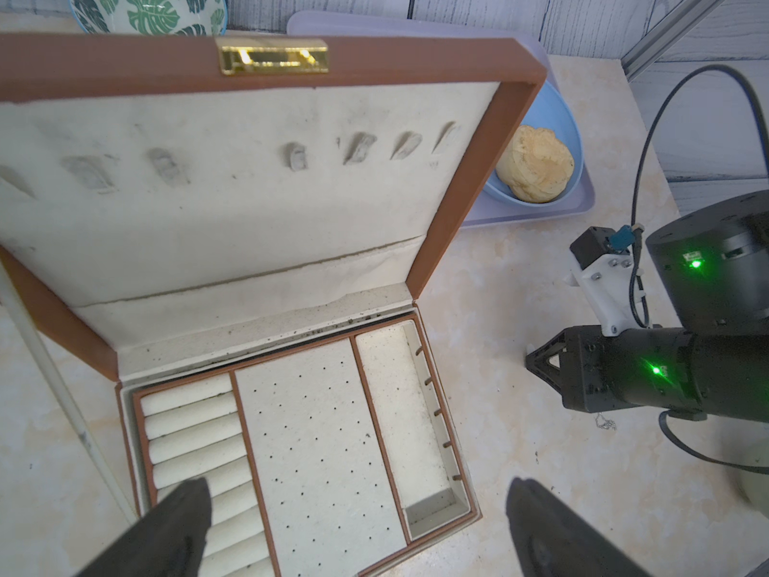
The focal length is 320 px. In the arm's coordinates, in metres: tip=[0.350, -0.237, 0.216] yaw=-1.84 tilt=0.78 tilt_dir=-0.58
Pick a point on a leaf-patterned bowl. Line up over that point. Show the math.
Leaf-patterned bowl: pixel (199, 25)
Spot straight below the gripper: (292, 437)
Error right in the image ≈ -0.105 m
Error up in the image ≈ 0.368 m
Image right, in the arm's axes = (cos(yaw), sin(yaw)) = (cos(-1.84), sin(-1.84)) = (-0.266, -0.964)
Image up, in the arm's axes = (-sin(yaw), cos(yaw)) = (0.964, -0.266)
Move = error right * image right + error up * image up = -0.105 * (-0.266, -0.964) + 0.368 * (0.964, -0.266) = (0.383, 0.003) m
Goal = tip + move = (0.350, -0.237) + (0.383, 0.003) = (0.733, -0.234) m
Distance to move = sqrt(0.383^2 + 0.003^2) = 0.383 m
Lined up before moving (within 0.02 m)? 0.383 >= 0.02, so no
